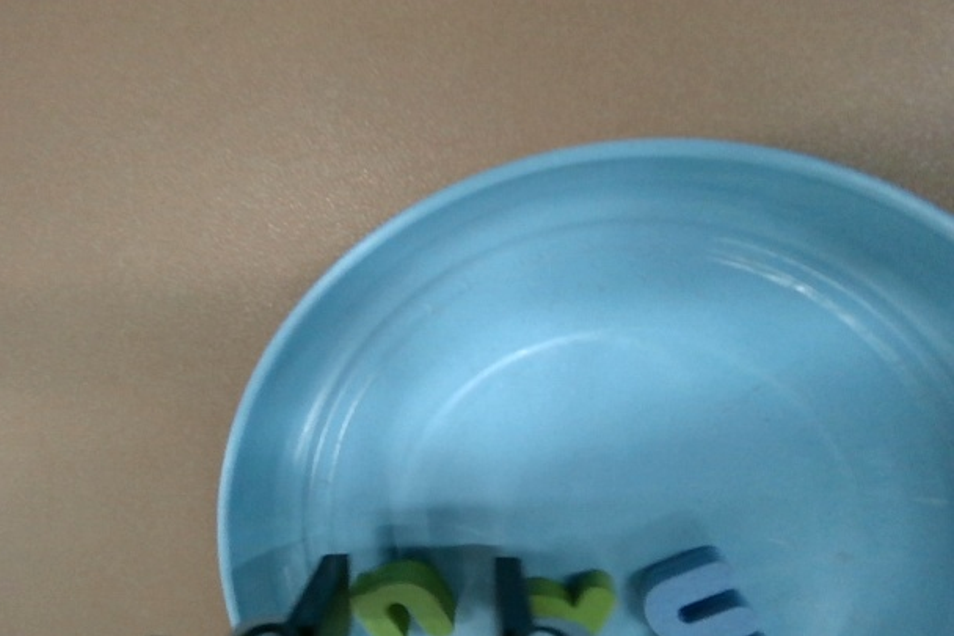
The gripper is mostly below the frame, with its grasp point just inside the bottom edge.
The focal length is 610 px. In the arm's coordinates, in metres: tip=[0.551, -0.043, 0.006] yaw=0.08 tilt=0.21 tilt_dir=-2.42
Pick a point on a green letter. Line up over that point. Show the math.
Green letter: pixel (400, 591)
Where the gripper would land: (418, 612)
Gap right in the picture ≈ -0.003 m
Gap up in the picture ≈ 0.009 m
Picture right, in the arm's axes = (cos(yaw), sin(yaw)) = (cos(0.08), sin(0.08)) = (0.997, 0.080)
Picture up, in the arm's axes = (-sin(yaw), cos(yaw)) = (-0.080, 0.997)
Move = gap right · picture right + gap up · picture up = -0.003 · (0.997, 0.080) + 0.009 · (-0.080, 0.997) = (-0.004, 0.009) m
New position = tip + move = (0.551, -0.043) + (-0.004, 0.009) = (0.547, -0.034) m
Length of the move = √((-0.004)² + 0.009²) = 0.010 m
Already lined up (within 0.02 m)? 0.010 < 0.02, so yes
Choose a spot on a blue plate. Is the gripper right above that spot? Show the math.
Blue plate: pixel (614, 358)
Where the gripper would land: (418, 612)
Gap right in the picture ≈ 0.050 m
Gap up in the picture ≈ 0.069 m
Picture right, in the arm's axes = (cos(yaw), sin(yaw)) = (cos(0.08), sin(0.08)) = (0.997, 0.080)
Picture up, in the arm's axes = (-sin(yaw), cos(yaw)) = (-0.080, 0.997)
Move = gap right · picture right + gap up · picture up = 0.050 · (0.997, 0.080) + 0.069 · (-0.080, 0.997) = (0.044, 0.073) m
New position = tip + move = (0.551, -0.043) + (0.044, 0.073) = (0.595, 0.030) m
Length of the move = √(0.044² + 0.073²) = 0.085 m
Lined up (within 0.02 m)? 0.085 ≥ 0.02, so no
